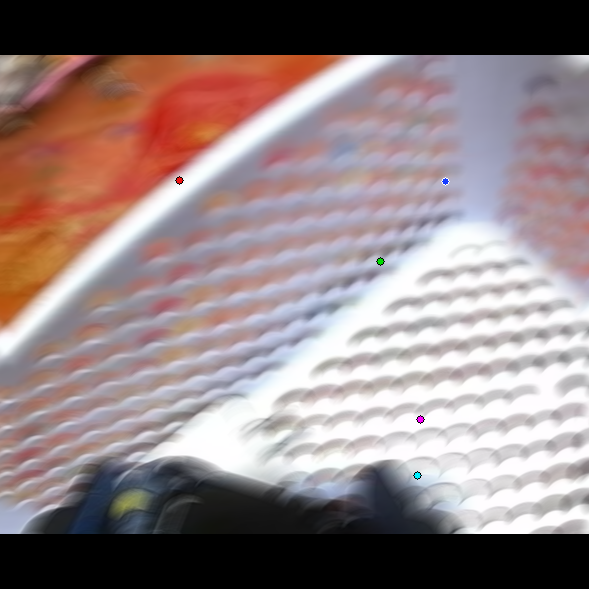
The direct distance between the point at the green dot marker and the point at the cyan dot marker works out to 10 centimetres.
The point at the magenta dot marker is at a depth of 19 centimetres.
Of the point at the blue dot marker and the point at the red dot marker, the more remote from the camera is the point at the blue dot marker.
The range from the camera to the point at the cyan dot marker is 18 centimetres.
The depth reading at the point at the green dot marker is 21 centimetres.
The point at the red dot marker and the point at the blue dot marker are 13 centimetres apart.
